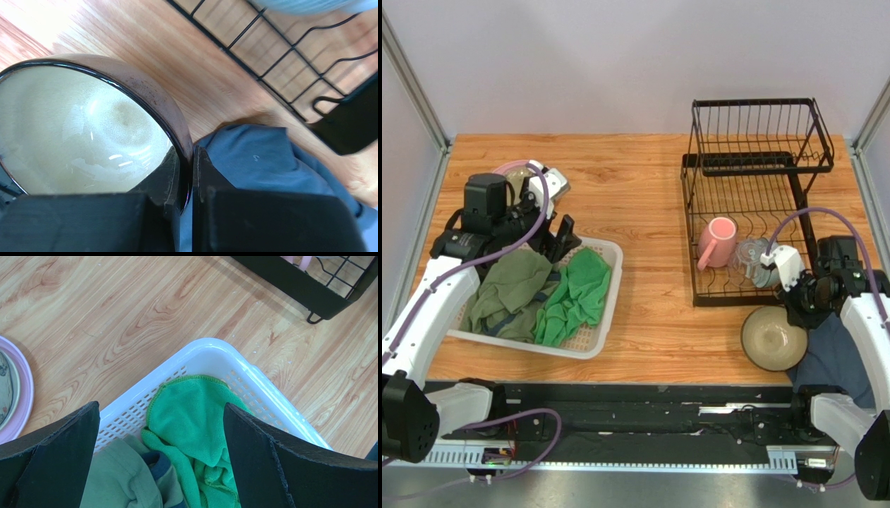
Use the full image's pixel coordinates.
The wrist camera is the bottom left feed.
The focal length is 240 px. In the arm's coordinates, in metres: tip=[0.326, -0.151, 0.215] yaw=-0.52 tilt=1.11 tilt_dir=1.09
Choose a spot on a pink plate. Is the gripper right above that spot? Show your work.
Pink plate: at (26, 383)
Going straight down, the gripper lands at: (169, 423)
Error right in the image ≈ -0.207 m
Error up in the image ≈ 0.056 m
Image right, in the arm's axes = (cos(yaw), sin(yaw)) = (cos(-0.52), sin(-0.52)) = (0.868, -0.497)
Image up, in the arm's axes = (-sin(yaw), cos(yaw)) = (0.497, 0.868)
Move = error right × image right + error up × image up = -0.207 × (0.868, -0.497) + 0.056 × (0.497, 0.868) = (-0.152, 0.151) m
Target = tip + move = (0.326, -0.151) + (-0.152, 0.151) = (0.174, 0.000) m
Length of the move = √((-0.152)² + 0.151²) = 0.214 m
Lined up (within 0.02 m)? 0.214 ≥ 0.02, so no
